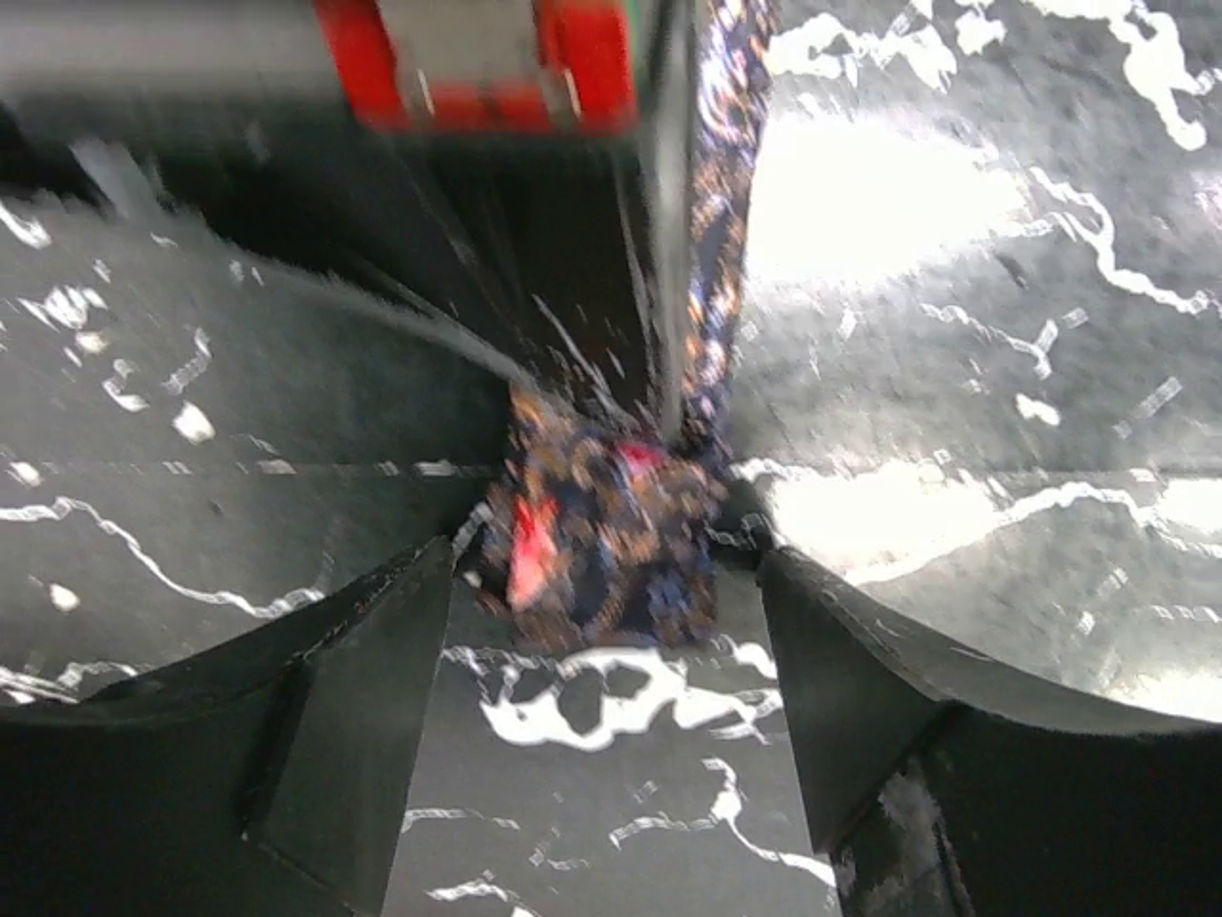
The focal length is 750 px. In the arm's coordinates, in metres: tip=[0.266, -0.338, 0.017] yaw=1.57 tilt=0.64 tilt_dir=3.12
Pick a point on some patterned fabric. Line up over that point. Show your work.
Patterned fabric: at (592, 558)
Where the gripper would land: (604, 562)
Gap right in the image ≈ -0.002 m
Gap up in the image ≈ 0.007 m
Image right, in the arm's axes = (cos(yaw), sin(yaw)) = (cos(1.57), sin(1.57)) = (0.001, 1.000)
Image up, in the arm's axes = (-sin(yaw), cos(yaw)) = (-1.000, 0.001)
Move = gap right × image right + gap up × image up = -0.002 × (0.001, 1.000) + 0.007 × (-1.000, 0.001) = (-0.007, -0.002) m
Goal = tip + move = (0.266, -0.338) + (-0.007, -0.002) = (0.259, -0.340) m
Length of the move = √((-0.007)² + (-0.002)²) = 0.007 m
Lined up before the move (within 0.02 m)? 0.007 < 0.02, so yes
